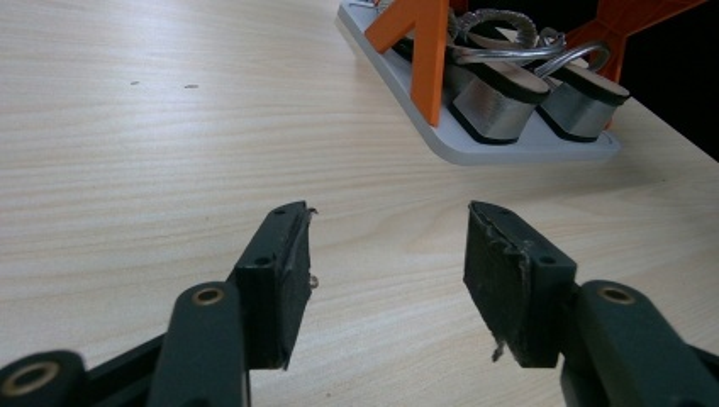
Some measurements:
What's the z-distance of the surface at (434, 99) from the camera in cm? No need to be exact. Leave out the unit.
28
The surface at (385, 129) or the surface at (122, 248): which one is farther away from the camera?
surface at (385, 129)
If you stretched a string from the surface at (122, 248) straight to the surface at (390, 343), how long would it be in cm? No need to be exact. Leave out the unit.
13
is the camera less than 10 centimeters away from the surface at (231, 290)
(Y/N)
Y
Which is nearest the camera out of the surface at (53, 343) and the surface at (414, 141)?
surface at (53, 343)
